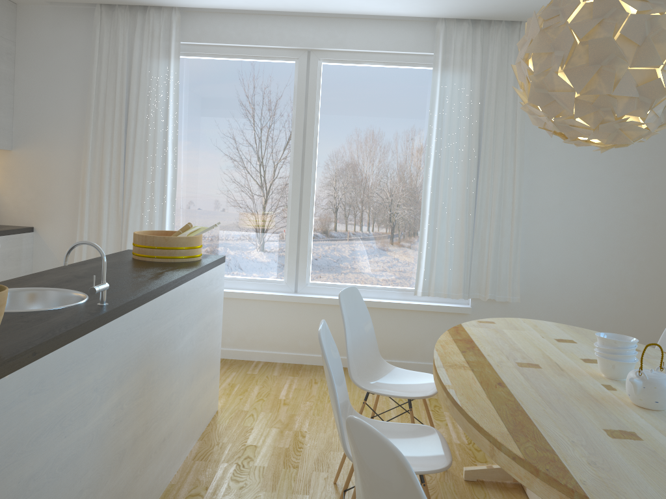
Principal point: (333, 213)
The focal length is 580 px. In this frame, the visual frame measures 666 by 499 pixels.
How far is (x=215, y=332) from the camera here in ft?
11.0

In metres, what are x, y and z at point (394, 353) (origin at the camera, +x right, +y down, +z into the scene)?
(0.48, 1.09, 4.49)

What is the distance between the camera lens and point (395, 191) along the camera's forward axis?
178 inches

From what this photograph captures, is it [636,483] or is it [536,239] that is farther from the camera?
[536,239]

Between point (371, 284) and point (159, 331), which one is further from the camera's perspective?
point (371, 284)

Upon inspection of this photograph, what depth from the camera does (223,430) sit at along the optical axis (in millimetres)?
3234

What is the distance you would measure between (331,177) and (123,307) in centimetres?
272

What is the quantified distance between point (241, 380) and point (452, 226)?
6.24 feet

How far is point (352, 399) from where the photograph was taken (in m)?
3.82

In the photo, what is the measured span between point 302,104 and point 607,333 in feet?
9.54

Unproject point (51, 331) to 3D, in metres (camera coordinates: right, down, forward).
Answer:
(-0.79, 0.33, 1.61)

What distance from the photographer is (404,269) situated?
4552 millimetres

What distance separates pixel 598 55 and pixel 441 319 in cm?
294

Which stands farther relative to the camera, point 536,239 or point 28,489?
point 536,239

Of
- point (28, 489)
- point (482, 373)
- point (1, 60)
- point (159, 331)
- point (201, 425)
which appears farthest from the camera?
point (1, 60)

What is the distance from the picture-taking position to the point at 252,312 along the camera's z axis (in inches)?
179

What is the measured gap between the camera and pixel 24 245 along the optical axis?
449 cm

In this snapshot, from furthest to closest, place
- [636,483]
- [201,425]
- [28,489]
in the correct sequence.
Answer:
1. [201,425]
2. [28,489]
3. [636,483]

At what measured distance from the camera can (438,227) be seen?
4.33 metres

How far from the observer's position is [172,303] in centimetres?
253

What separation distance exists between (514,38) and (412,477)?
12.7ft

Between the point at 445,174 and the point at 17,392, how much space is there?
3416mm

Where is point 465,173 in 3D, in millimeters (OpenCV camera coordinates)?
(990, -300, 4304)
